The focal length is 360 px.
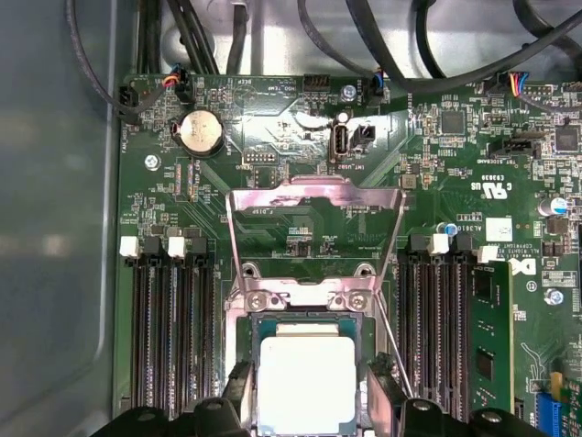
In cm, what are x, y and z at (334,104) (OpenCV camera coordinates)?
(2.1, -5.7, 18.1)

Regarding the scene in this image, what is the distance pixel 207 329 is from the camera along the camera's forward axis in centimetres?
17.0

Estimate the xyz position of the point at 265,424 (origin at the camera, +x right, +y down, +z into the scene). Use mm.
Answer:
(-12, 93, 162)

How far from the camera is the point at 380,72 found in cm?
16.2

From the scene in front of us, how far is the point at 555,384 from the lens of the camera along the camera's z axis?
166mm

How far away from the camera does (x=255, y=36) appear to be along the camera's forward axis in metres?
0.197

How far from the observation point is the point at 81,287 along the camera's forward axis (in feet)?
0.486

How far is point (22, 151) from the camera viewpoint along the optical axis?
0.375ft

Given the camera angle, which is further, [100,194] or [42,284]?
[100,194]

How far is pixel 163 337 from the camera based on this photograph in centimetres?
16.8

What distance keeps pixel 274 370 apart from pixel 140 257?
0.260ft

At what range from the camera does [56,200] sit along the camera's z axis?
0.132 metres

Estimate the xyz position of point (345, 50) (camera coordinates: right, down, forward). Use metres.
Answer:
(0.029, -0.090, 0.197)

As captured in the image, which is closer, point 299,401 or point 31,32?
point 31,32

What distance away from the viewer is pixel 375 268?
17.6cm

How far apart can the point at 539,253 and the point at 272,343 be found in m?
0.138

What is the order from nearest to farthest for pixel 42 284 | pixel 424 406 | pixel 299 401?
pixel 424 406
pixel 42 284
pixel 299 401

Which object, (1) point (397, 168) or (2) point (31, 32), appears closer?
(2) point (31, 32)

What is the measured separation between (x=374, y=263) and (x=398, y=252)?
0.013m

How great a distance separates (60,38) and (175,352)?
13.8cm

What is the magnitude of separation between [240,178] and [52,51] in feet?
0.287

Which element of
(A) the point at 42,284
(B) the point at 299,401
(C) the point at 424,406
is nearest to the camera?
(C) the point at 424,406

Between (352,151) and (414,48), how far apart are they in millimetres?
72
